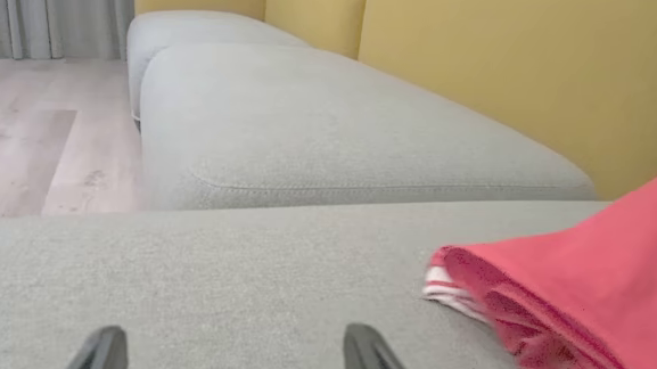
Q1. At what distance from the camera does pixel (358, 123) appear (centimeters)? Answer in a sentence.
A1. From where the picture was taken, pixel (358, 123) is about 78.0 cm away.

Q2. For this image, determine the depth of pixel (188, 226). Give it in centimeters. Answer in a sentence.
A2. Pixel (188, 226) appears at a camera distance of 38.9 cm.

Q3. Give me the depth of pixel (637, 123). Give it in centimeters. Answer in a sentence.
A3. The scene depth at pixel (637, 123) is 79.6 cm.

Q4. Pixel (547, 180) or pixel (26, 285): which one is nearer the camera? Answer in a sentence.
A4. When pixel (547, 180) and pixel (26, 285) are compared by distance to the camera, the closer is pixel (26, 285).

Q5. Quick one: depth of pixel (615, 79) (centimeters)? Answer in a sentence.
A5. From the viewpoint of this photo, pixel (615, 79) is 83.4 cm away.

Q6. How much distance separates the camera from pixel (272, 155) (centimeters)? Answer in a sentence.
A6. The camera sees pixel (272, 155) at a depth of 66.4 cm.

